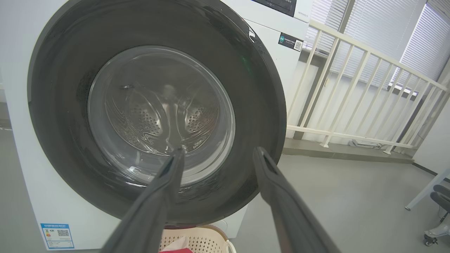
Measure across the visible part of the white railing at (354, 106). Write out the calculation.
Physical size ≈ 89.8 cm
Edge pixels: (340, 138), (380, 52)
Apparent size = sqrt((380 - 340)^2 + (138 - 52)^2) = 95 px
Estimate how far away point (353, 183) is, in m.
1.289
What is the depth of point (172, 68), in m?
0.360
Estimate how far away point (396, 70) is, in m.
1.689
